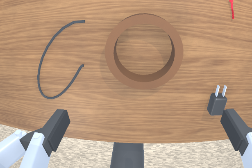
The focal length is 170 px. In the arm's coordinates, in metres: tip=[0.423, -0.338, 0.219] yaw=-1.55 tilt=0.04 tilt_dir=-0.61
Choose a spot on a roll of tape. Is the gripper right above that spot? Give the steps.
Roll of tape: pixel (144, 79)
Spot straight below the gripper: (143, 56)
Error right in the picture ≈ 0.001 m
Error up in the picture ≈ -0.028 m
Picture right, in the arm's axes = (cos(yaw), sin(yaw)) = (cos(-1.55), sin(-1.55)) = (0.021, -1.000)
Picture up, in the arm's axes = (-sin(yaw), cos(yaw)) = (1.000, 0.021)
Move = error right × picture right + error up × picture up = 0.001 × (0.021, -1.000) + (-0.028) × (1.000, 0.021) = (-0.028, -0.002) m
New position = tip + move = (0.423, -0.338) + (-0.028, -0.002) = (0.395, -0.340) m
Distance to move = √((-0.028)² + (-0.002)²) = 0.028 m
Lined up (within 0.02 m)? 0.028 ≥ 0.02, so no
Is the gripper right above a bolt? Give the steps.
Bolt: pixel (232, 8)
Spot straight below the gripper: (143, 56)
Error right in the picture ≈ 0.123 m
Error up in the picture ≈ 0.072 m
Picture right, in the arm's axes = (cos(yaw), sin(yaw)) = (cos(-1.55), sin(-1.55)) = (0.021, -1.000)
Picture up, in the arm's axes = (-sin(yaw), cos(yaw)) = (1.000, 0.021)
Move = error right × picture right + error up × picture up = 0.123 × (0.021, -1.000) + 0.072 × (1.000, 0.021) = (0.075, -0.121) m
New position = tip + move = (0.423, -0.338) + (0.075, -0.121) = (0.498, -0.459) m
Distance to move = √(0.075² + (-0.121)²) = 0.142 m
Lined up (within 0.02 m)? 0.142 ≥ 0.02, so no
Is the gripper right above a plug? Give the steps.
Plug: pixel (217, 102)
Spot straight below the gripper: (143, 56)
Error right in the picture ≈ 0.113 m
Error up in the picture ≈ -0.067 m
Picture right, in the arm's axes = (cos(yaw), sin(yaw)) = (cos(-1.55), sin(-1.55)) = (0.021, -1.000)
Picture up, in the arm's axes = (-sin(yaw), cos(yaw)) = (1.000, 0.021)
Move = error right × picture right + error up × picture up = 0.113 × (0.021, -1.000) + (-0.067) × (1.000, 0.021) = (-0.065, -0.114) m
New position = tip + move = (0.423, -0.338) + (-0.065, -0.114) = (0.358, -0.452) m
Distance to move = √((-0.065)² + (-0.114)²) = 0.131 m
Lined up (within 0.02 m)? 0.131 ≥ 0.02, so no
